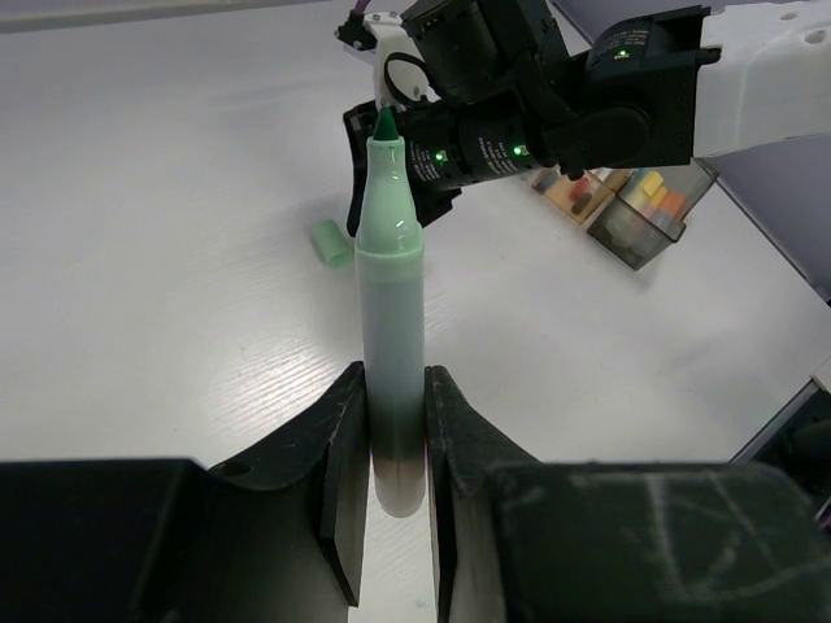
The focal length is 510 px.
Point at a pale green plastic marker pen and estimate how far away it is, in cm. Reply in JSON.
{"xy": [391, 236], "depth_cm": 9.7}
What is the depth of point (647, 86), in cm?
25.0
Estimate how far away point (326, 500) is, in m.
0.05
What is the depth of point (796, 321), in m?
0.61
